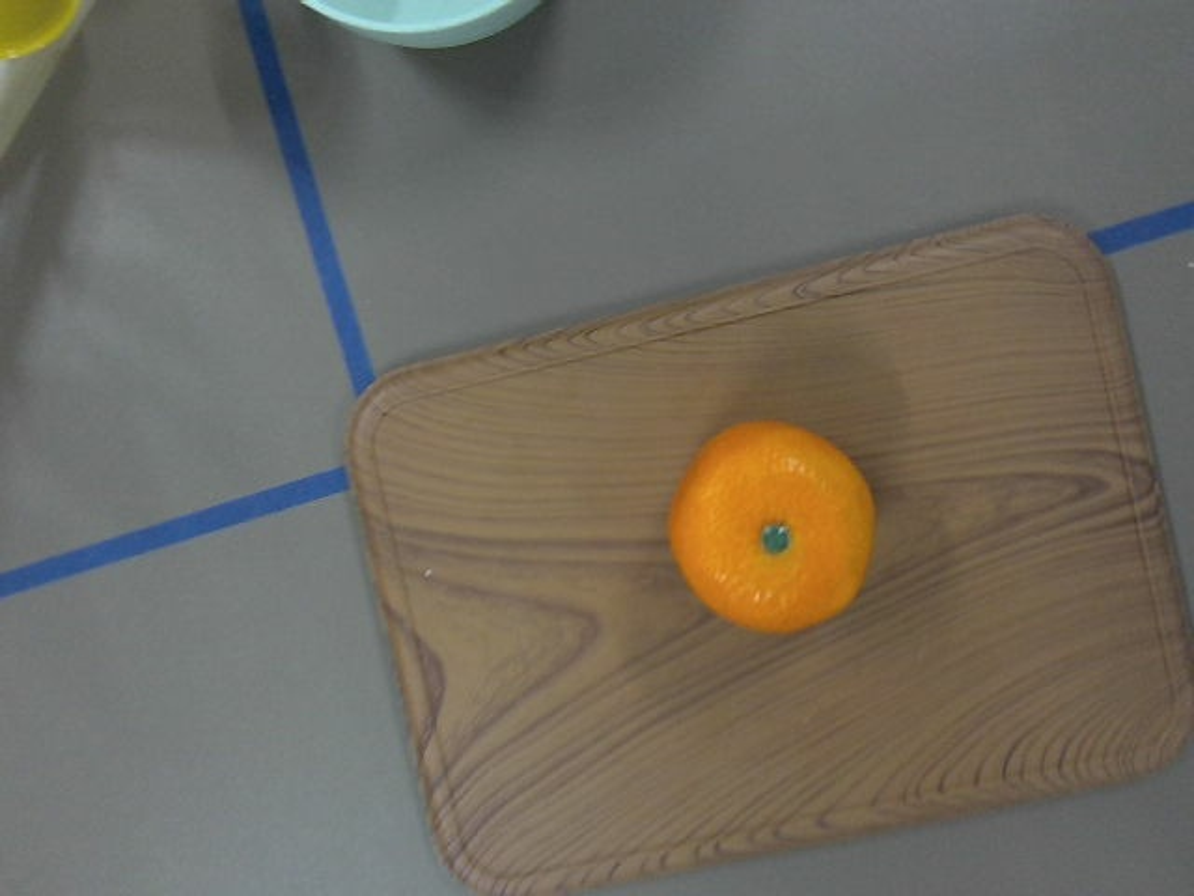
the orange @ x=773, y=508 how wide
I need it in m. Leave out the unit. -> 0.066
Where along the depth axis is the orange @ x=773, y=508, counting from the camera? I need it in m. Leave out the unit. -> 0.284
